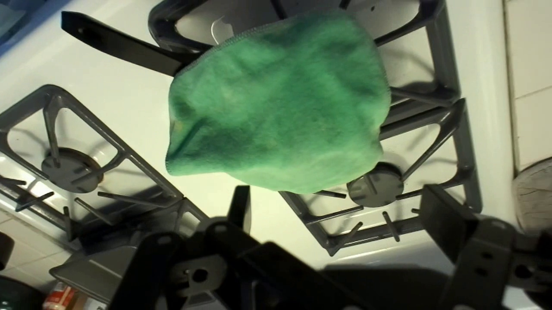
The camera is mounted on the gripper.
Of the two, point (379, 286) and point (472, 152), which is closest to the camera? point (379, 286)
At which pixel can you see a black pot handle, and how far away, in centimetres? (121, 47), 25.4cm
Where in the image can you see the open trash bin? Not in this picture.
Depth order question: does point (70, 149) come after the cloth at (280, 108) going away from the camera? Yes.
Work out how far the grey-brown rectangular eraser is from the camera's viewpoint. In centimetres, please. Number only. Grey-brown rectangular eraser not visible.
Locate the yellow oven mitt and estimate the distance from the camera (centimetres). No yellow oven mitt visible.
